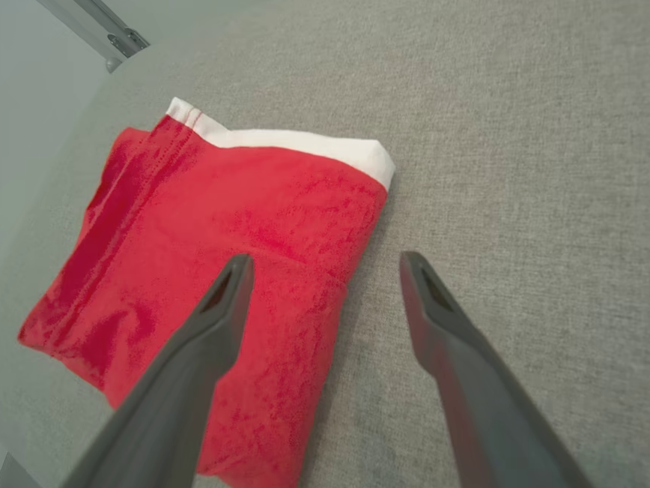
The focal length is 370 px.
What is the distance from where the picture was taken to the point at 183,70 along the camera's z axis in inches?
14.83

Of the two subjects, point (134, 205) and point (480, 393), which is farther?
point (134, 205)

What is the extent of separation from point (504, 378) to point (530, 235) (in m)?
0.11

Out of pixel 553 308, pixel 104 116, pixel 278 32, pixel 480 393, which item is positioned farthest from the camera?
pixel 104 116

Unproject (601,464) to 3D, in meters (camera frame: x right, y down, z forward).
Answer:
(0.092, 0.073, 0.125)

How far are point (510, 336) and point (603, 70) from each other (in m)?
0.13

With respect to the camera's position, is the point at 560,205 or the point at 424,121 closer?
the point at 560,205

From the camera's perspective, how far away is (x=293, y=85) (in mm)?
273

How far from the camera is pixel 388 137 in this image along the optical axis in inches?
8.36

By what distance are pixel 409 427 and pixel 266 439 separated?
59mm

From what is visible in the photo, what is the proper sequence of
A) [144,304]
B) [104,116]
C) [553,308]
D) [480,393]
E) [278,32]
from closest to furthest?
1. [480,393]
2. [553,308]
3. [144,304]
4. [278,32]
5. [104,116]

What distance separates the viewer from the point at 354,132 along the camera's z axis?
22.5 cm

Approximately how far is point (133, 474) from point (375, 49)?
0.26 m

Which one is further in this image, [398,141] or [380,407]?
[398,141]

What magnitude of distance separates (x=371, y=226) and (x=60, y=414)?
0.927 ft

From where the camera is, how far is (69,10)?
0.79 metres

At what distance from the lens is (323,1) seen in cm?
31.3

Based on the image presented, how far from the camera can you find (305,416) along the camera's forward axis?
0.16 metres

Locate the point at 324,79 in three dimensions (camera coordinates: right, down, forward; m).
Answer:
(0.000, -0.117, 0.259)

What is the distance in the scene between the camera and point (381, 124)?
21.8cm

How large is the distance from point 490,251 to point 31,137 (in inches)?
36.40

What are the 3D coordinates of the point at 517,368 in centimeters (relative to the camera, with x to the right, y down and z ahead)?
(7.3, 4.7, 14.4)

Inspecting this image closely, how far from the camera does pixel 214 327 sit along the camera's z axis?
80 mm
